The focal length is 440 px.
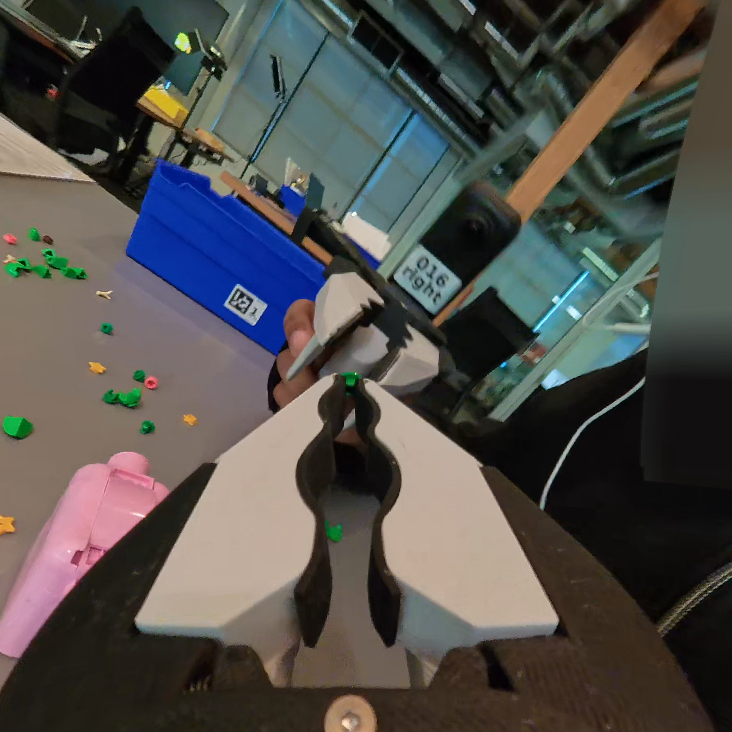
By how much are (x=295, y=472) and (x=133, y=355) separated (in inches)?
11.20

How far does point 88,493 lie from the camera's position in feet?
0.449

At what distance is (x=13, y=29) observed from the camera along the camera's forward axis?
171.4cm

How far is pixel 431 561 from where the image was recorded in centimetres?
7.0

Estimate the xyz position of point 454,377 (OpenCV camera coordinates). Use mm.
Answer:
(425, 79, 2147)

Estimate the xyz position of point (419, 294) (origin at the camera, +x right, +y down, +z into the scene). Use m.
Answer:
(0.037, -0.046, 0.312)

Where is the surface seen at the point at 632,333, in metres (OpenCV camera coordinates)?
(2.440, -0.254, 4.158)

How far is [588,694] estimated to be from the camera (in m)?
0.052

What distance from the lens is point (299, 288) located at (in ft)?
1.661

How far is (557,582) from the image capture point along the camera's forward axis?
0.067m

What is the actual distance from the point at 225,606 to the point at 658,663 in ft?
0.204

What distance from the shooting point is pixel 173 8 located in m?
5.088

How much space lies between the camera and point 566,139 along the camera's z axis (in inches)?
107.95

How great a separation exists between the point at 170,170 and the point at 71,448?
0.384 metres

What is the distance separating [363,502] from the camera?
1.199 ft

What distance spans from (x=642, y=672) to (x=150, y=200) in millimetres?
533
